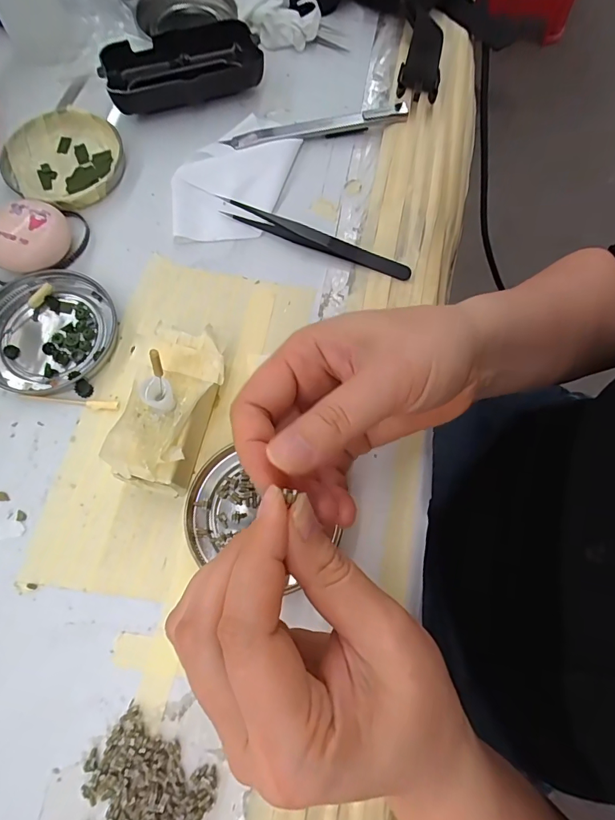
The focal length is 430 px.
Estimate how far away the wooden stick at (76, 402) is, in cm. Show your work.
Edge pixels: (20, 396), (119, 402)
Actual span parallel to the image plane ≈ 5.6 cm
Span in the image = √((119 - 20)² + (402 - 396)²) = 99 px
Distance = focal length · actual span / span in the image = 430 · 5.6 / 99 = 24.3 cm
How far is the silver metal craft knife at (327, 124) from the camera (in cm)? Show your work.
Edge pixels: (221, 142), (409, 108)
Actual span parallel to the image plane ≈ 13.6 cm
Span in the image = √((409 - 221)² + (142 - 108)²) = 191 px
Distance = focal length · actual span / span in the image = 430 · 13.6 / 191 = 30.6 cm
